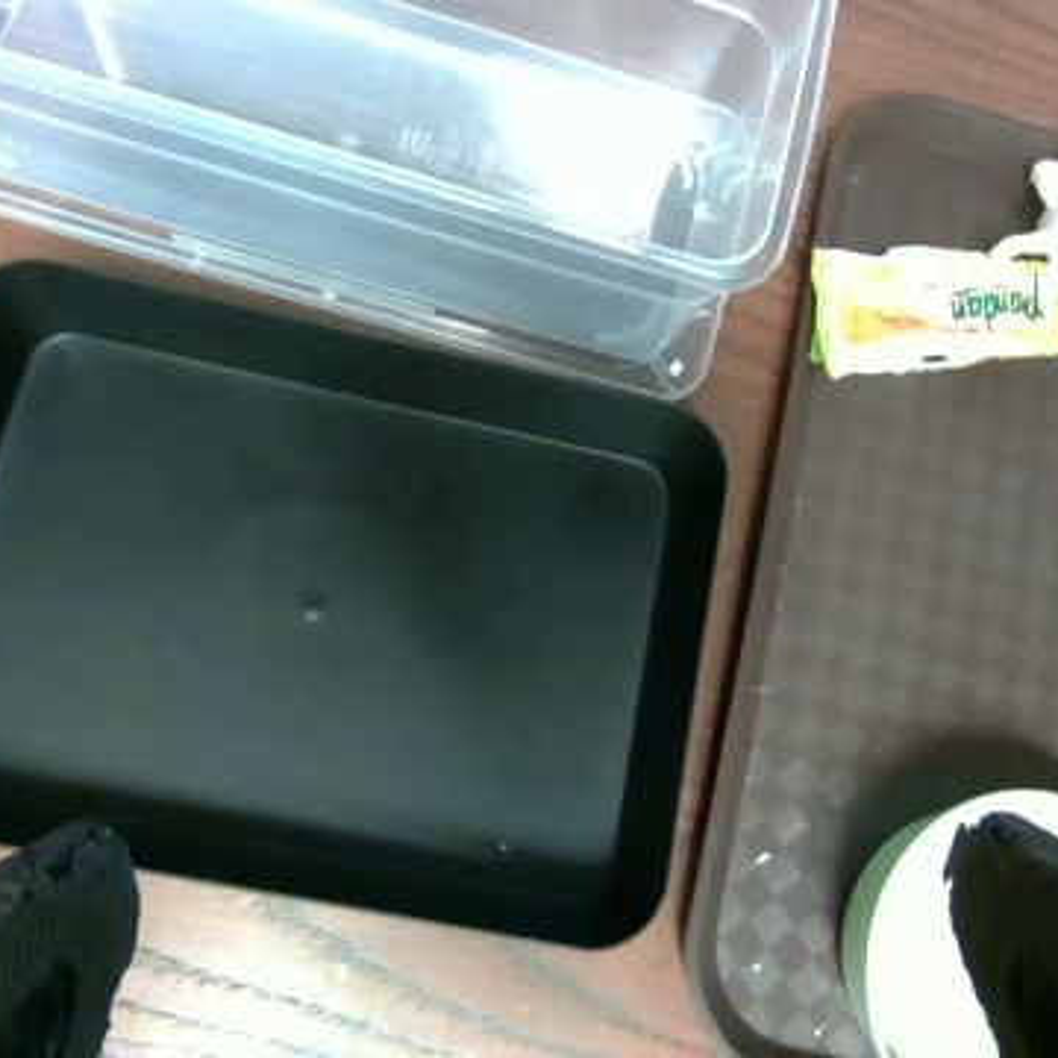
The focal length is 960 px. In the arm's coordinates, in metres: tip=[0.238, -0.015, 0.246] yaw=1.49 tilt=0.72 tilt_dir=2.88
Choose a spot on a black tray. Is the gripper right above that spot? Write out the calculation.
Black tray: pixel (283, 583)
Going straight down, the gripper lands at: (421, 798)
Offset right in the image: about -0.052 m
Offset up in the image: about 0.075 m
Image right, in the arm's axes = (cos(yaw), sin(yaw)) = (cos(1.49), sin(1.49)) = (0.081, 0.997)
Image up, in the arm's axes = (-sin(yaw), cos(yaw)) = (-0.997, 0.081)
Move = offset right * image right + offset up * image up = -0.052 * (0.081, 0.997) + 0.075 * (-0.997, 0.081) = (-0.079, -0.046) m
Target = tip + move = (0.238, -0.015) + (-0.079, -0.046) = (0.159, -0.061) m
Distance to move = sqrt((-0.079)^2 + (-0.046)^2) = 0.091 m
Lined up (within 0.02 m)? 0.091 >= 0.02, so no
